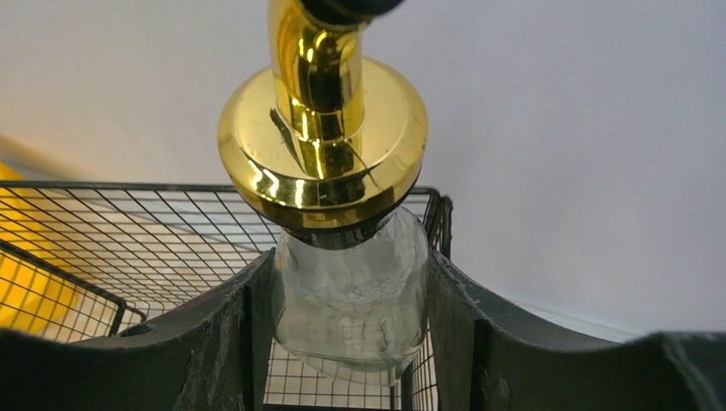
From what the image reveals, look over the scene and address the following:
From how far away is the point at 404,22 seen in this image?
16.1 cm

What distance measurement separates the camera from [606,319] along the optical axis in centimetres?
34.5

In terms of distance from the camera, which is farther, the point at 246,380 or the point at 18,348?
the point at 246,380

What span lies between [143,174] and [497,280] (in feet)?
1.21

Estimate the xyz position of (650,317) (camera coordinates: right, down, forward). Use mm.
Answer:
(249, 95, 318)

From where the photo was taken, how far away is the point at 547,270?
0.991ft

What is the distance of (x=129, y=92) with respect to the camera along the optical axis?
27.0cm

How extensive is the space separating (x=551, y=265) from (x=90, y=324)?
0.42 metres

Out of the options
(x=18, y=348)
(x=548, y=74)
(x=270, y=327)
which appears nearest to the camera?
(x=18, y=348)

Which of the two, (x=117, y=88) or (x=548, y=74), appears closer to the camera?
(x=548, y=74)

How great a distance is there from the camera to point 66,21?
0.23 meters

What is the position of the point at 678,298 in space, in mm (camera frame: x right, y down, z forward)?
(241, 69, 280)

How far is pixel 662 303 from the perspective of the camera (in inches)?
11.53

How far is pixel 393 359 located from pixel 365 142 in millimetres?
77

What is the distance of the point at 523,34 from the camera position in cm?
15.0

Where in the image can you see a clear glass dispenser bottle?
(352, 300)

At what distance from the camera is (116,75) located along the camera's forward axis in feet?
0.85

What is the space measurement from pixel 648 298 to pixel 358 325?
29.6 centimetres
